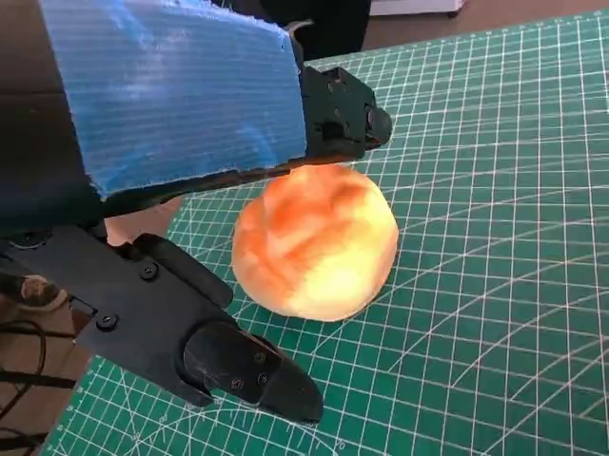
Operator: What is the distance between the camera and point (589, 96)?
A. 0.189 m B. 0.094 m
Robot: A.
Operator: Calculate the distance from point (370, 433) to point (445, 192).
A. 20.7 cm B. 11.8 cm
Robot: B.
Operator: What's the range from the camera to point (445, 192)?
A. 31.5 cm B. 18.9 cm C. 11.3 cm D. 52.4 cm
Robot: B.
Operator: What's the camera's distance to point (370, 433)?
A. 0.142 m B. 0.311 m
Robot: A.
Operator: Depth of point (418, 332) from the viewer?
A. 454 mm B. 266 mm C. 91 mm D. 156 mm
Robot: D.
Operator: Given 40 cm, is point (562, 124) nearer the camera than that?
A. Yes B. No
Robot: A.
